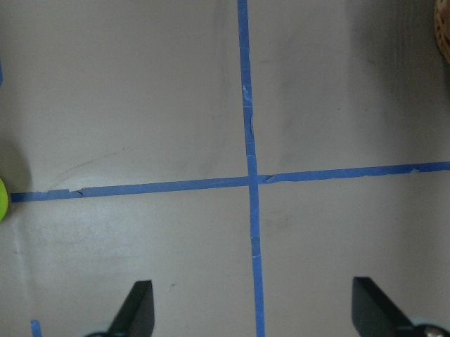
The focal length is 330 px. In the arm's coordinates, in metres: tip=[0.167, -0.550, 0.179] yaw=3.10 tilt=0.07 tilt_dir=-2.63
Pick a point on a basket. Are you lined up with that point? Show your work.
Basket: pixel (439, 13)
Where the gripper would land: (229, 212)
Offset right in the picture ~ 0.210 m
Offset up in the picture ~ 0.194 m
Picture right, in the arm's axes = (cos(yaw), sin(yaw)) = (cos(3.10), sin(3.10)) = (-0.999, 0.042)
Picture up, in the arm's axes = (-sin(yaw), cos(yaw)) = (-0.042, -0.999)
Move = offset right * picture right + offset up * picture up = 0.210 * (-0.999, 0.042) + 0.194 * (-0.042, -0.999) = (-0.218, -0.185) m
New position = tip + move = (0.167, -0.550) + (-0.218, -0.185) = (-0.051, -0.735) m
Distance to move = sqrt((-0.218)**2 + (-0.185)**2) = 0.286 m
Lined up (within 0.02 m)? 0.286 >= 0.02, so no
